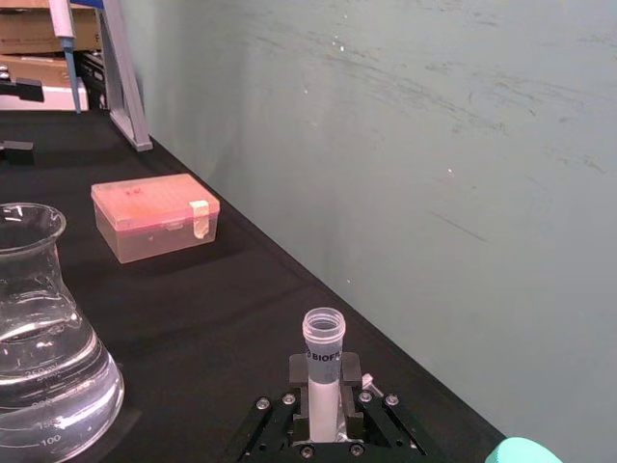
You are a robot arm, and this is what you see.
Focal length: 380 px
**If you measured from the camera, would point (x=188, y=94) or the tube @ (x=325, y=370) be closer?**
The tube @ (x=325, y=370).

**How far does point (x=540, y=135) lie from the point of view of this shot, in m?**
The depth is 0.550 metres.

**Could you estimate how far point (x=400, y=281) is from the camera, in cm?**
80.9 centimetres.

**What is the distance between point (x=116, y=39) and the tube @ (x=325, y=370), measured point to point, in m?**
~0.606 metres

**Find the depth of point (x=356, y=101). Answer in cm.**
Approximately 77.3 centimetres.

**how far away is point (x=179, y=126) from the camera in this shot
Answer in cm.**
About 135.1 centimetres.

